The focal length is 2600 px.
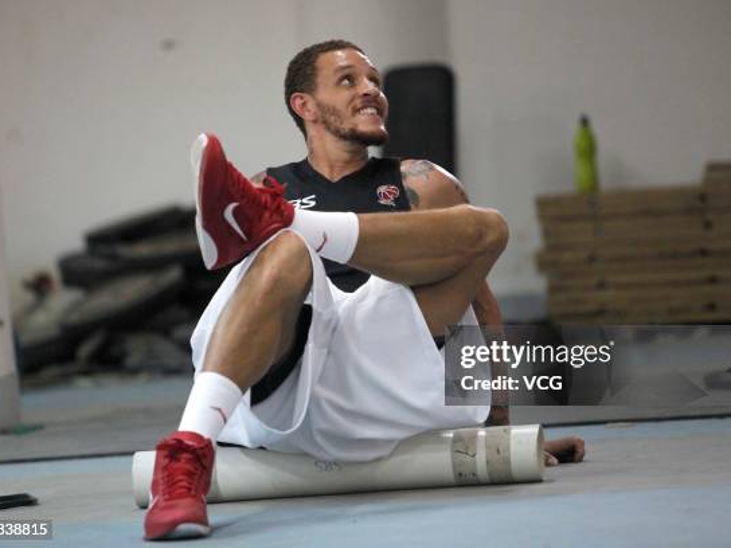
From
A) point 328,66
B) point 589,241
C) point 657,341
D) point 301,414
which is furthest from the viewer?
point 589,241

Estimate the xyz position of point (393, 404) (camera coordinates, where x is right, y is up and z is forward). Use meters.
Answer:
(0.07, -0.31, 6.23)

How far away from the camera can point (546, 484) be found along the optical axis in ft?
20.5

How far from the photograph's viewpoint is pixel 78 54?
19895mm

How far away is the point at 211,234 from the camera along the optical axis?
5673mm

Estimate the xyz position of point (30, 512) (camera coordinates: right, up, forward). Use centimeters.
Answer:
(-86, -61, 667)

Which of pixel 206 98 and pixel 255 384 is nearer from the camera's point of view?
pixel 255 384

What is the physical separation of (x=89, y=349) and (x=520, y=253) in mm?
3510

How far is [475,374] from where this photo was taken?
21.3 feet

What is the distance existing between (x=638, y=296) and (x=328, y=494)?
11117 millimetres

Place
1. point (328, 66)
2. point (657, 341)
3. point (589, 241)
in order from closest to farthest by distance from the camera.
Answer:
point (328, 66) → point (657, 341) → point (589, 241)

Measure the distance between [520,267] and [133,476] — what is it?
41.8 feet

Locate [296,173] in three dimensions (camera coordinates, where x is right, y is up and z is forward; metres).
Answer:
(-0.20, 0.29, 7.41)

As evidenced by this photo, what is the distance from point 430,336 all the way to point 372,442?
1.04 feet

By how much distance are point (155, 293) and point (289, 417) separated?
36.8 ft

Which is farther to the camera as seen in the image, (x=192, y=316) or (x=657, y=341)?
(x=192, y=316)

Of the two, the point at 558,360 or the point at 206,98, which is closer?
the point at 558,360

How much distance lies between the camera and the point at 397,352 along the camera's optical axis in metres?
6.24

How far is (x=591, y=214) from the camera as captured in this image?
17.7 metres

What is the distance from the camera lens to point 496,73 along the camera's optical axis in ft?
62.2

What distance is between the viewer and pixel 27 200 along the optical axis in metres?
20.2

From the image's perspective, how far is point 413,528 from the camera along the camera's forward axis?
5.30 m

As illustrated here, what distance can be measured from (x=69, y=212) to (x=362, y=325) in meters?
14.1
